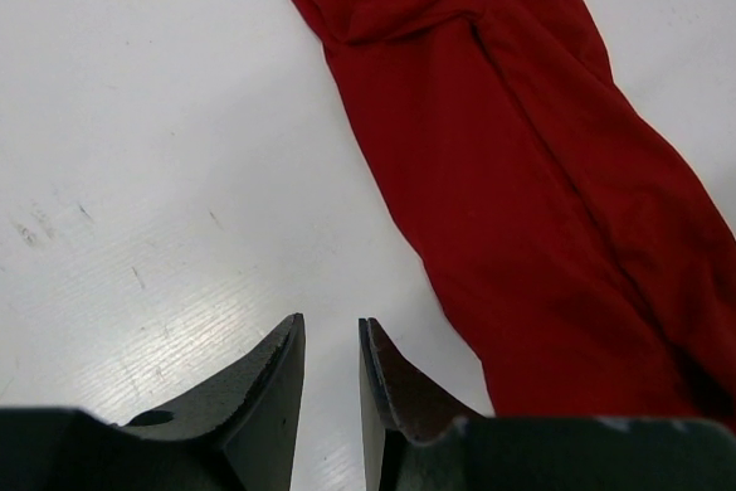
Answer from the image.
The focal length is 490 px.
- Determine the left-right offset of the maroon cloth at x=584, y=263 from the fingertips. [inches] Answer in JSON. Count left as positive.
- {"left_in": -6.9}
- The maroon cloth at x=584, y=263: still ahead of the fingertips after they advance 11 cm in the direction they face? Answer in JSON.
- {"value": true}
